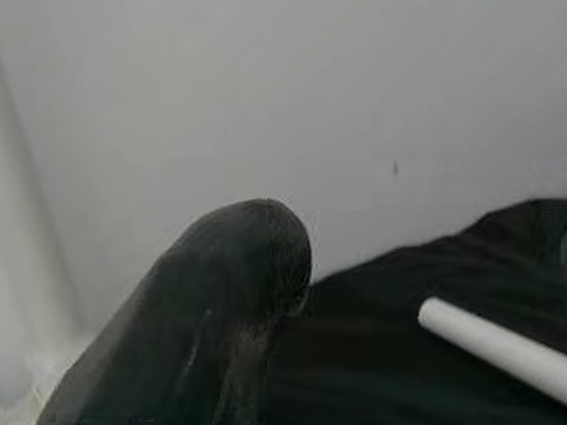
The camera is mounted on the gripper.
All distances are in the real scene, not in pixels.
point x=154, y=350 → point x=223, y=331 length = 0.7 centimetres
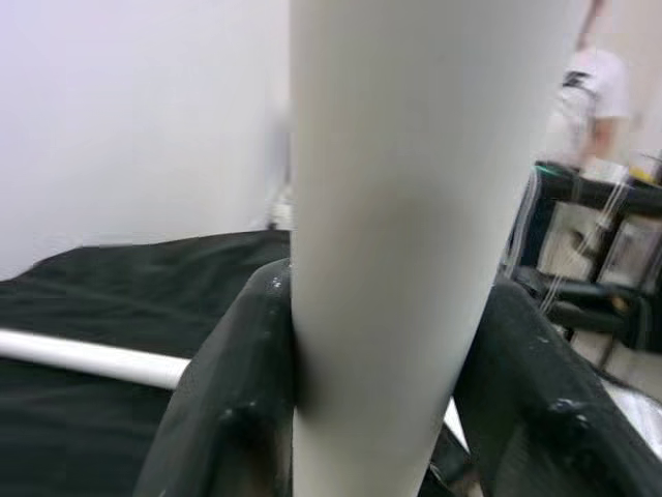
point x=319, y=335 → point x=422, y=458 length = 4.0 centimetres
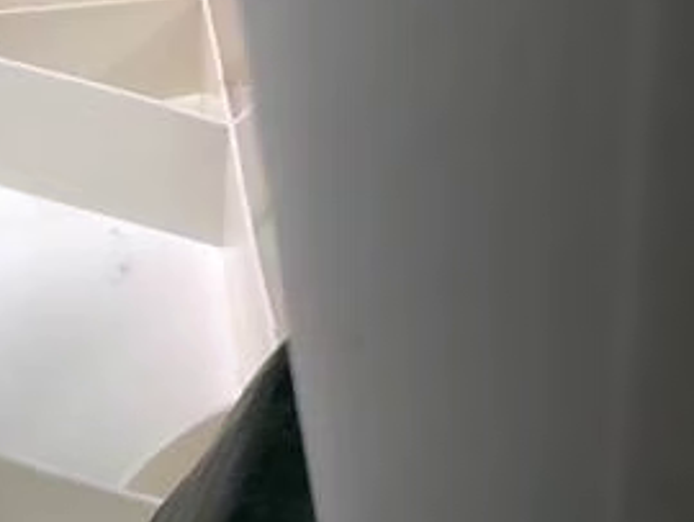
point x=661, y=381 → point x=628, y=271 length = 0.6 centimetres
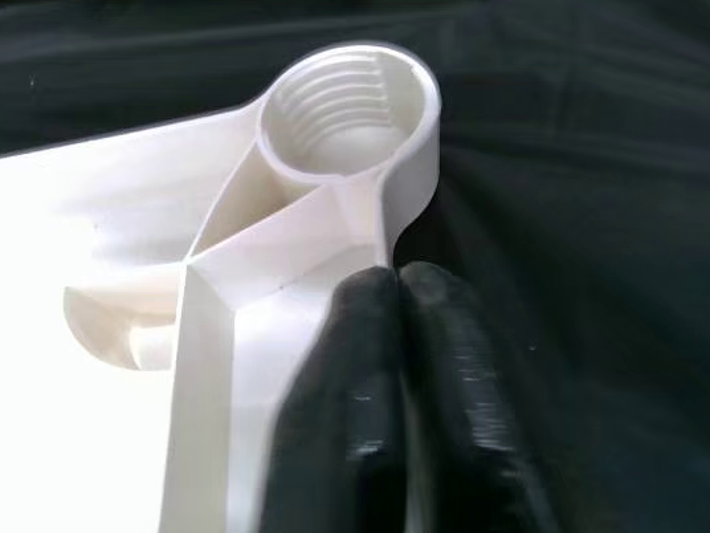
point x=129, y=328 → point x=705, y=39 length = 24.7 centimetres
